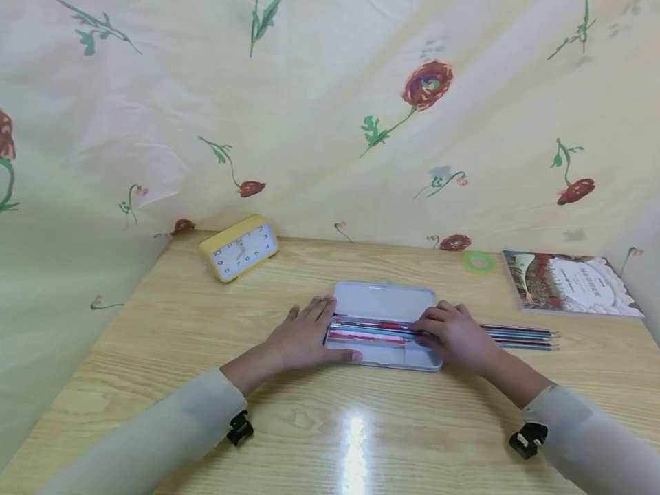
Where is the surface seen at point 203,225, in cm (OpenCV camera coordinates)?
(-29.5, -5.8, 79.6)

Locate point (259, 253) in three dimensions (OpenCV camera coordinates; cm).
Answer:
(-15.1, 1.3, 71.9)

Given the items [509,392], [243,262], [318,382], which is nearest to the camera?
[509,392]

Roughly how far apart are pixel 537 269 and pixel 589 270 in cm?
11.2

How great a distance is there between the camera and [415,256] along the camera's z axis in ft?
2.367

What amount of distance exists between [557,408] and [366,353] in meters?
0.281

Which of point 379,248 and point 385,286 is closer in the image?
point 385,286

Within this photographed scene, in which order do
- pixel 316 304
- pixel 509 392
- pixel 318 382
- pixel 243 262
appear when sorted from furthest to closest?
1. pixel 243 262
2. pixel 316 304
3. pixel 318 382
4. pixel 509 392

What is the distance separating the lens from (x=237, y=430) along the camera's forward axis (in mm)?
432

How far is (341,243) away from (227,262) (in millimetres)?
254

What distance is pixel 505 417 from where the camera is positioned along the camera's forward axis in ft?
1.568

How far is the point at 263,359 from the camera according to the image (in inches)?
17.89

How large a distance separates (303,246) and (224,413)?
0.434 metres

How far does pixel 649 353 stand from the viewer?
1.748 ft

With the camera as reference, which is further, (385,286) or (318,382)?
(385,286)

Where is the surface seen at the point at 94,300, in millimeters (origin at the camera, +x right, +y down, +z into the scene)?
(-388, 97, 576)

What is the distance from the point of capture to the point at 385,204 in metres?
0.652

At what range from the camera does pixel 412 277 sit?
2.201 feet

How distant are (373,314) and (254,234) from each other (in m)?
0.301

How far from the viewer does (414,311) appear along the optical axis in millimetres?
597

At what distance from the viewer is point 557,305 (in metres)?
0.596

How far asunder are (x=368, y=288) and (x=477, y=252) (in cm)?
28.1
